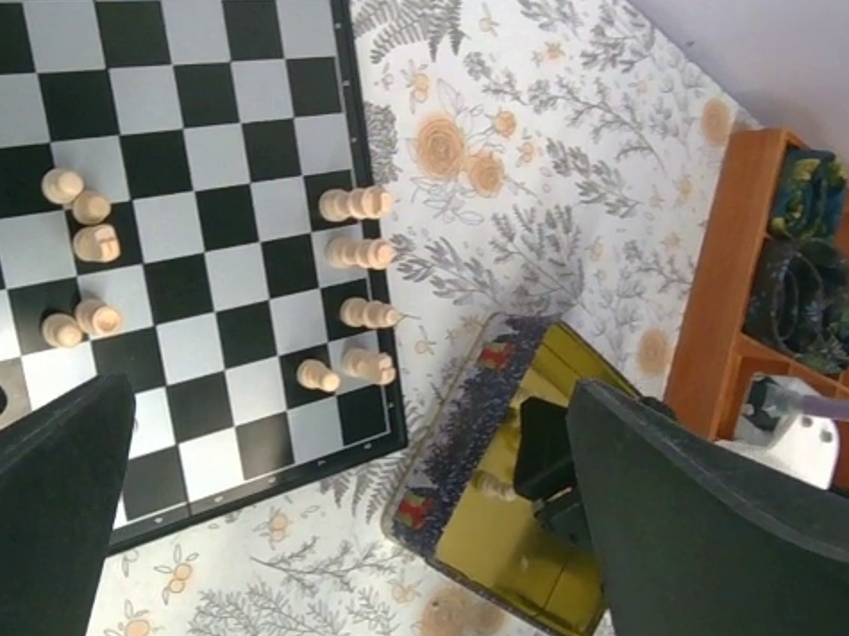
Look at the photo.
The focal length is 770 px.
<question>What lateral offset do the fingertips have to make up to be aligned with the checkered board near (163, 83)? (in inches) Reply in plain English.</question>
<answer>Roughly 3.9 in left for the checkered board.</answer>
<question>Quick one: is the white flower-printed table cover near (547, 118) leftward of the tool tip? Yes or no?</question>
<answer>no</answer>
<question>Along the gripper's pointing direction, how far is the fingertip plane from the white flower-printed table cover? (in inches) Reply in plain English.</question>
<answer>Close to 14.3 in.</answer>
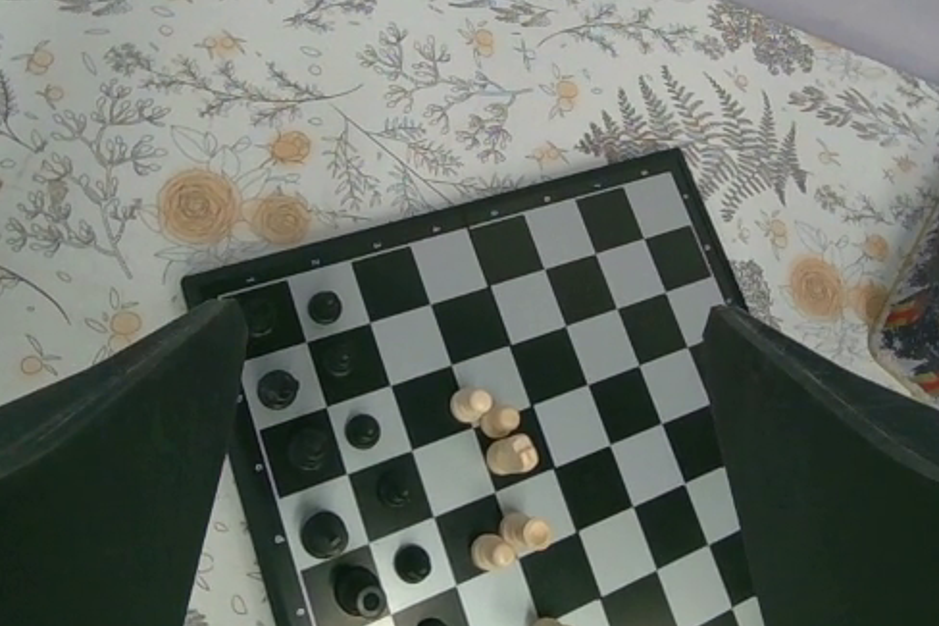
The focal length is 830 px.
<question>What lateral offset do the fingertips have to make up to be aligned with the flowery table cover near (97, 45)? (in inches) Reply in plain English.</question>
<answer>Roughly 7.8 in left for the flowery table cover.</answer>
<question>Quick one: is the board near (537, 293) leftward of the tool tip? Yes or no?</question>
<answer>no</answer>
<question>Along the gripper's pointing direction, how far is the fingertip plane from the flowery table cover? (in inches) Reply in plain English.</question>
<answer>Close to 10.0 in.</answer>
